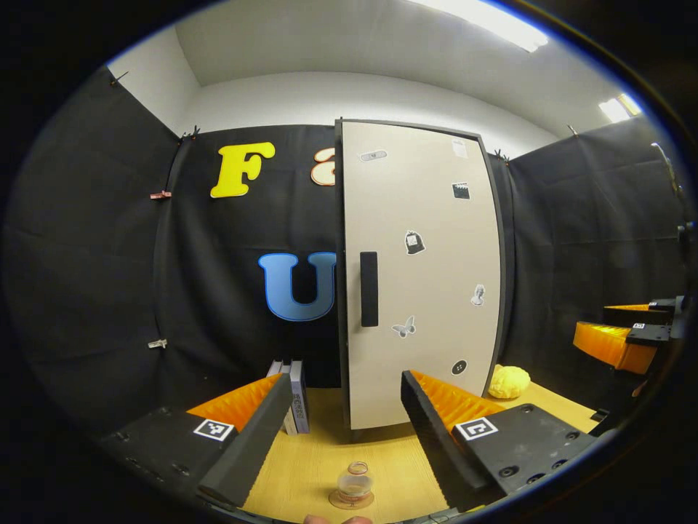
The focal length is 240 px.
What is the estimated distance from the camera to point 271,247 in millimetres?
883

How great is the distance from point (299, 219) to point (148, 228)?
2.219ft

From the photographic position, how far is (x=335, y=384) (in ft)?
2.843

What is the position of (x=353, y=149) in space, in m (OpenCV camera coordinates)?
(0.011, -0.276, 0.450)

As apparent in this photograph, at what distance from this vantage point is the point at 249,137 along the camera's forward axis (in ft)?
2.992

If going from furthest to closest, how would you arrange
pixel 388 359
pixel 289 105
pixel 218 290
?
pixel 289 105
pixel 218 290
pixel 388 359

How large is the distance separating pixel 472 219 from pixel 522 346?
3.695 ft

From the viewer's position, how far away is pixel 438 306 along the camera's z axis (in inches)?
17.75

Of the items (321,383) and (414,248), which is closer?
(414,248)

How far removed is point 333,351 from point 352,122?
0.892 m

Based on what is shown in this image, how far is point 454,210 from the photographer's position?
46.1cm

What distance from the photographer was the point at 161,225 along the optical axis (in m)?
0.764

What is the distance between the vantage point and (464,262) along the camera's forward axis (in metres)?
0.459

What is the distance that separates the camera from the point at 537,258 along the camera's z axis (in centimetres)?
97.3

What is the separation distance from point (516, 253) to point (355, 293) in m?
1.140

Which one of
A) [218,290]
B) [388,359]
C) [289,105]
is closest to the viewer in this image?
[388,359]

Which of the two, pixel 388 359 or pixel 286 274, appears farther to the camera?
pixel 286 274

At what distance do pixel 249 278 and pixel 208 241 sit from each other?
0.257m

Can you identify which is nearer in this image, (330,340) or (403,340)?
(403,340)

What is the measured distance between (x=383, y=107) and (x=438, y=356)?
4.375 ft

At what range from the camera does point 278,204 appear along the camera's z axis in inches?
35.68

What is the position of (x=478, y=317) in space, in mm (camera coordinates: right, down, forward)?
(295, 143, 459)

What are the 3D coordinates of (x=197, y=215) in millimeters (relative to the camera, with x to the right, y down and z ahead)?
(-653, -232, 832)
